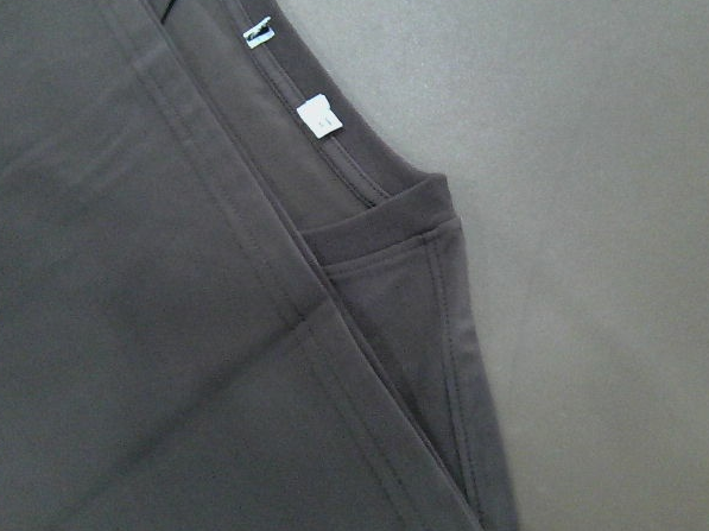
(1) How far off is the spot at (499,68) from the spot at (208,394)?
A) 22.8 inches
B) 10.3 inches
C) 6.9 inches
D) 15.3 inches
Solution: C
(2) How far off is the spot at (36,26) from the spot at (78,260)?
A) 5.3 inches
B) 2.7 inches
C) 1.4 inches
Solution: A
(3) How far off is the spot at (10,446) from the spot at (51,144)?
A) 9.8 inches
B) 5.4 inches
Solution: B
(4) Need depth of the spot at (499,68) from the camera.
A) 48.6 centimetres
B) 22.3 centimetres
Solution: B
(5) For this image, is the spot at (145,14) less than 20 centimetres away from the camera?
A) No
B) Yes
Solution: A
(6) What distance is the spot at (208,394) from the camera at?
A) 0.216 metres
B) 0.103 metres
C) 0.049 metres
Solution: A
